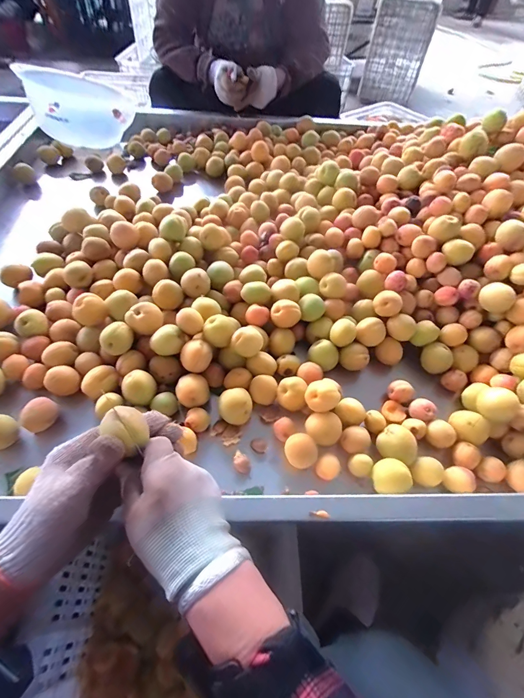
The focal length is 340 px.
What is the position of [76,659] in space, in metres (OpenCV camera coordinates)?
(-0.297, 0.497, 0.536)

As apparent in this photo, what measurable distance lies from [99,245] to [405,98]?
241.9 centimetres

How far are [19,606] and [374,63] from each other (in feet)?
9.036

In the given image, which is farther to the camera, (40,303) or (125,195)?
(125,195)

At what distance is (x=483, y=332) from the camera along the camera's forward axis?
0.518 metres

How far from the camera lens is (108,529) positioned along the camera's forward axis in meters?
0.638

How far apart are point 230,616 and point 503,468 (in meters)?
0.380

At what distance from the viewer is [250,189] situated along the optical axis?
0.790 m

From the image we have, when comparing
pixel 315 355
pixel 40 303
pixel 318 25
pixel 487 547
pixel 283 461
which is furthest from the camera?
pixel 318 25

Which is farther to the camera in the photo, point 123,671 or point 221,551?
point 123,671

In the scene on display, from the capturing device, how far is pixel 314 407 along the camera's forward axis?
439 mm

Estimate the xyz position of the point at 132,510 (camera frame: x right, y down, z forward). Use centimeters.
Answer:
(-10.6, 13.2, 27.4)

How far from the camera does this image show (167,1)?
0.930 m

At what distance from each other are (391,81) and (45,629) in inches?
112.01

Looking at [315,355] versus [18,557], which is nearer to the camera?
[18,557]

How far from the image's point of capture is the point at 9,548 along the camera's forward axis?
0.840 feet

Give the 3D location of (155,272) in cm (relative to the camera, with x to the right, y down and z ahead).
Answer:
(-17.3, -12.5, 54.5)

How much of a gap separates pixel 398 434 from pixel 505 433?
165 millimetres

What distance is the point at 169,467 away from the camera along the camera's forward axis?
283 mm

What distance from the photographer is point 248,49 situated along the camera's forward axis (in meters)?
1.029

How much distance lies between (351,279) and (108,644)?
2.427 ft

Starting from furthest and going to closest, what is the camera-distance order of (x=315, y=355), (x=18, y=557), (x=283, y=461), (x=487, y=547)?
(x=487, y=547) > (x=315, y=355) > (x=283, y=461) > (x=18, y=557)

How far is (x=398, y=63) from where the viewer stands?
6.597 ft
